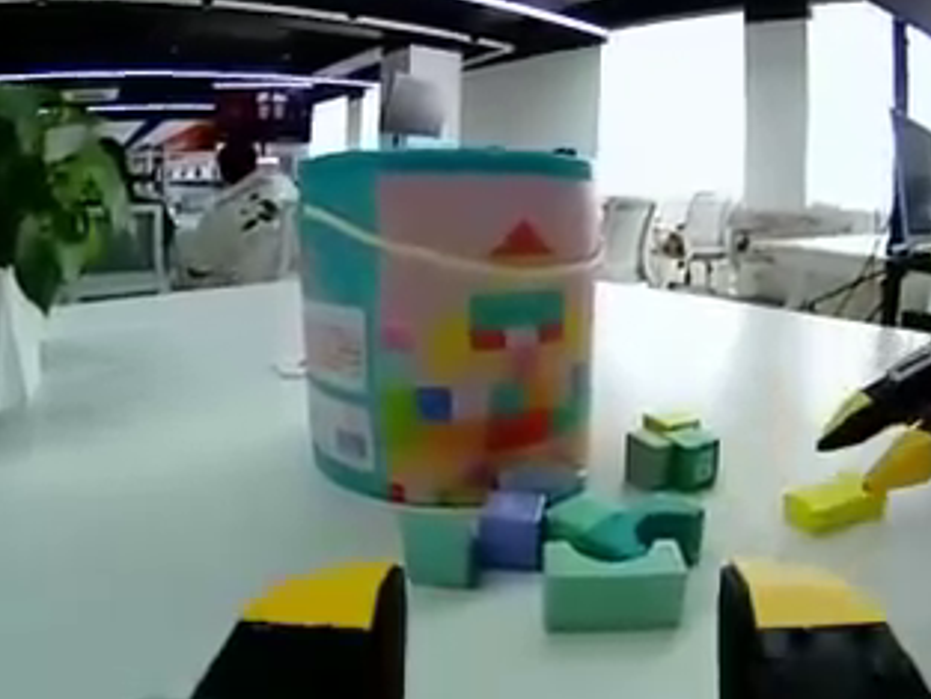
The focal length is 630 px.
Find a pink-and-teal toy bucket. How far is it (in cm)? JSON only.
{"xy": [447, 319], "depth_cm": 32.9}
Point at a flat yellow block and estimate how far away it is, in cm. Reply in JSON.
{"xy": [831, 501], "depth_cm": 32.0}
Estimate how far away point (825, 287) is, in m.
2.473
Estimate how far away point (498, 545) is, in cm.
28.6
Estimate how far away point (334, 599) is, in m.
0.097
